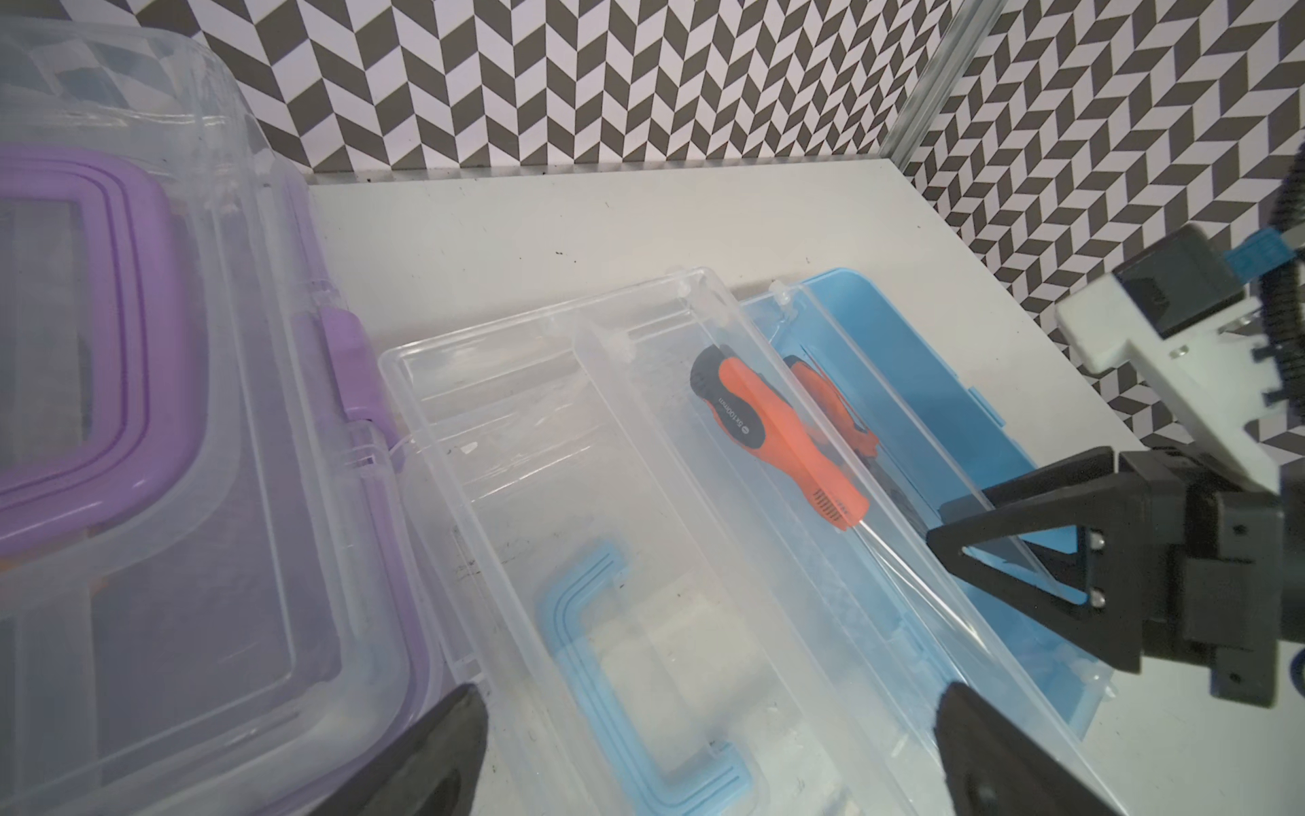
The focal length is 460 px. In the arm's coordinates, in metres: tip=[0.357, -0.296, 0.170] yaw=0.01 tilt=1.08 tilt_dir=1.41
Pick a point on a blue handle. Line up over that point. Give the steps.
Blue handle: pixel (582, 671)
Going straight down, the gripper lands at: (583, 720)
Error right in the picture ≈ -0.001 m
Error up in the picture ≈ 0.020 m
Picture right, in the arm's axes = (cos(yaw), sin(yaw)) = (cos(0.01), sin(0.01)) = (1.000, 0.010)
Picture up, in the arm's axes = (-sin(yaw), cos(yaw)) = (-0.010, 1.000)
Move = error right × picture right + error up × picture up = -0.001 × (1.000, 0.010) + 0.020 × (-0.010, 1.000) = (-0.001, 0.020) m
Target = tip + move = (0.357, -0.296) + (-0.001, 0.020) = (0.356, -0.276) m
Length of the move = √((-0.001)² + 0.020²) = 0.02002 m
Lined up already (within 0.02 m)? 0.02002 ≥ 0.02, so no
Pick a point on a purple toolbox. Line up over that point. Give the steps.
Purple toolbox: pixel (141, 354)
Going straight down, the gripper lands at: (583, 720)
Error right in the picture ≈ -0.145 m
Error up in the picture ≈ 0.075 m
Picture right, in the arm's axes = (cos(yaw), sin(yaw)) = (cos(0.01), sin(0.01)) = (1.000, 0.010)
Picture up, in the arm's axes = (-sin(yaw), cos(yaw)) = (-0.010, 1.000)
Move = error right × picture right + error up × picture up = -0.145 × (1.000, 0.010) + 0.075 × (-0.010, 1.000) = (-0.146, 0.074) m
Target = tip + move = (0.357, -0.296) + (-0.146, 0.074) = (0.211, -0.222) m
Length of the move = √((-0.146)² + 0.074²) = 0.164 m
Lined up already (within 0.02 m)? 0.164 ≥ 0.02, so no
